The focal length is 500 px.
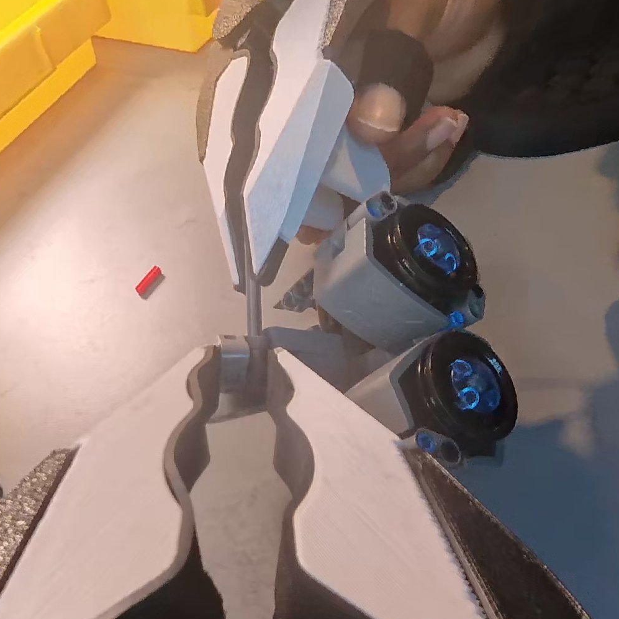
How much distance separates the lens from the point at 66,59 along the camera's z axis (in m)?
0.334

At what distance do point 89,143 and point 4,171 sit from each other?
2.08 inches

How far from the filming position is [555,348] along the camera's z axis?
211 millimetres

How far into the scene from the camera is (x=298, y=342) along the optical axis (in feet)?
0.507

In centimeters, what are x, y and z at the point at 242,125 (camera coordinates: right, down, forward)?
(-2.6, -6.2, 18.8)

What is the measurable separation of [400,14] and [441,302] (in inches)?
4.57

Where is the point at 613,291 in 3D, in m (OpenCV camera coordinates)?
(0.123, -0.003, 0.229)

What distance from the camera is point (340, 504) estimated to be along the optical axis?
80 mm

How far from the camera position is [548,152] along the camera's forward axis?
0.286 meters

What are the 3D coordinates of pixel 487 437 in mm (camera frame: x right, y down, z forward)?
(44, 34, 130)

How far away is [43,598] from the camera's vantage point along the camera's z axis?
0.189 feet

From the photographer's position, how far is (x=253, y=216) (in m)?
0.155

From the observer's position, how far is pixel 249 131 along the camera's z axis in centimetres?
18.8

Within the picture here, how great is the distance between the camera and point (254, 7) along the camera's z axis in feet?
0.671
